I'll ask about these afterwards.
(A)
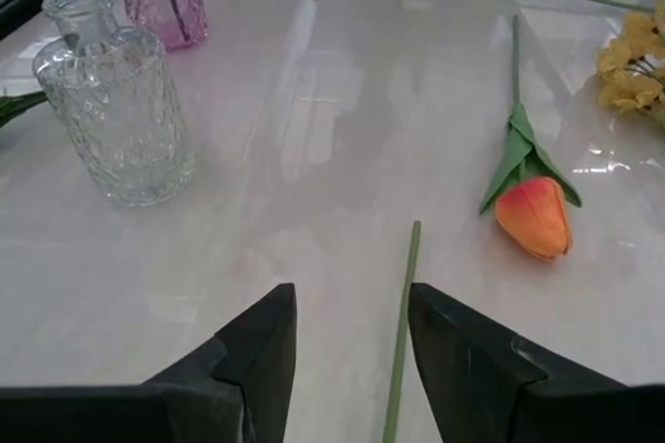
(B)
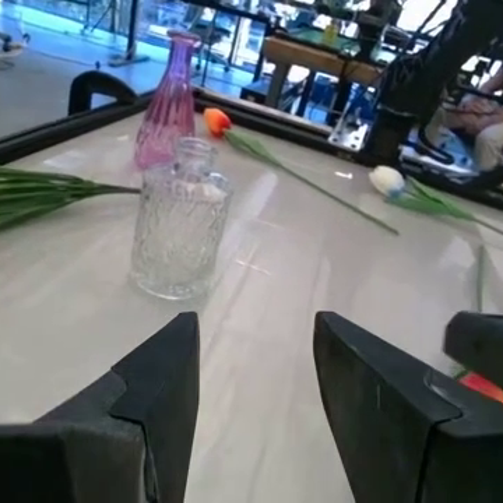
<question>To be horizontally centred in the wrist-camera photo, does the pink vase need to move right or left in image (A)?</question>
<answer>right</answer>
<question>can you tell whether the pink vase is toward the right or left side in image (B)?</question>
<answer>left</answer>
